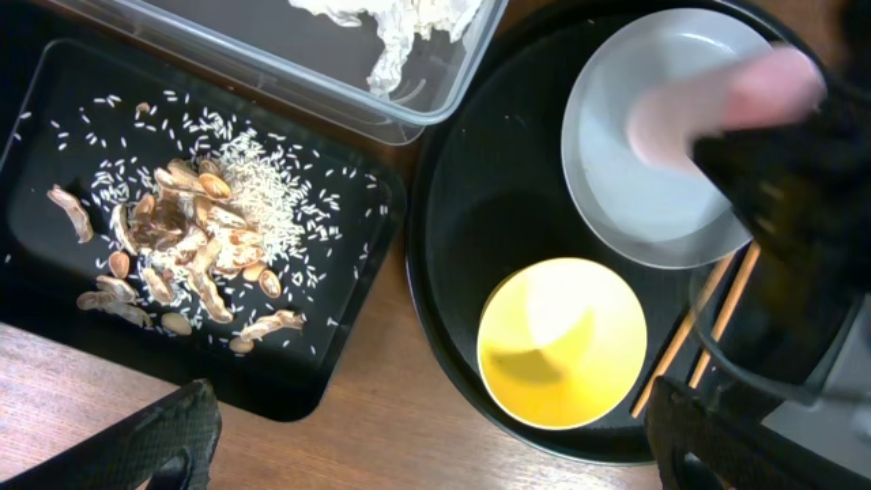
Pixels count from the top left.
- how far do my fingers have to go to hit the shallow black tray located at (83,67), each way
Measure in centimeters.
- Approximately 23.4 cm to the left, 5.1 cm up and 24.1 cm forward.
